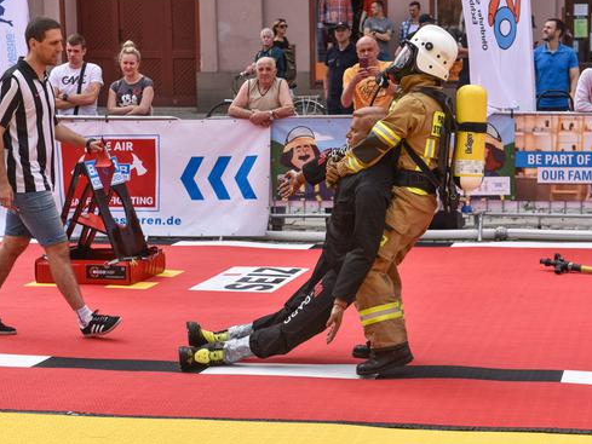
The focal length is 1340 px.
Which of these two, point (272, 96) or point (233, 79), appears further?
point (233, 79)

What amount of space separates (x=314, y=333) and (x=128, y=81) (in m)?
6.75

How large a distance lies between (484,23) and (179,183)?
11.3 ft

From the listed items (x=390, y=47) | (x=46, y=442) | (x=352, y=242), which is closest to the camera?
(x=46, y=442)

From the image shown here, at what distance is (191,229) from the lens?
43.8 feet

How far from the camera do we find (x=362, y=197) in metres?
7.45

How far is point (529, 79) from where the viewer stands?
13.2 meters

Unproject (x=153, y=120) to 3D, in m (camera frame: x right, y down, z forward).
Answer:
(-1.41, -1.01, 13.24)

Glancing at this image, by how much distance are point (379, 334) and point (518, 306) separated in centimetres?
255

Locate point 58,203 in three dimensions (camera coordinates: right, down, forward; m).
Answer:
(-2.37, -0.18, 13.39)

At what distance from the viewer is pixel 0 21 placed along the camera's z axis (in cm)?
1392

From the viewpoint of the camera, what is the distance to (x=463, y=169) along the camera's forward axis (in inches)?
298

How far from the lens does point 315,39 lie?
26331 millimetres

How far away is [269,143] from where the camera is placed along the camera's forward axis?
43.0 ft

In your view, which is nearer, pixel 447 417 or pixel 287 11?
pixel 447 417

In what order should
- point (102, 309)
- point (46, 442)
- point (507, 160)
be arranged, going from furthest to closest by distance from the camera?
point (507, 160) → point (102, 309) → point (46, 442)

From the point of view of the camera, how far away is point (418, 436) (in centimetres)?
643

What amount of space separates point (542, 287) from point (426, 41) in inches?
143

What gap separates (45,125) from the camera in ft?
28.8

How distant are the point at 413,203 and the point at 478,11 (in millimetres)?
6190

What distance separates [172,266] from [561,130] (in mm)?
3892

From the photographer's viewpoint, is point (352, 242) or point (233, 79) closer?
point (352, 242)

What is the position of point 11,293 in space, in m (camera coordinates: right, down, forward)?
(-2.28, 0.57, 10.76)
